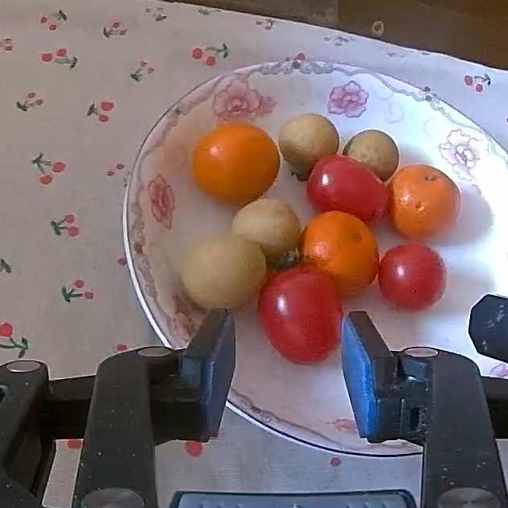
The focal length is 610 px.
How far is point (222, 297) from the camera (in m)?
0.21
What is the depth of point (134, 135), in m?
0.27
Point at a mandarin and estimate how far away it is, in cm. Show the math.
Pixel: (339, 252)
Edges: (309, 221), (374, 280)
Size in the image = sqrt((374 - 309)^2 + (280 - 221)^2) = 88 px
Physical size: about 3.4 cm
Depth = focal length * physical size / size in the image = 610 * 3.4 / 88 = 23.6 cm
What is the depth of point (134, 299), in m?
0.22
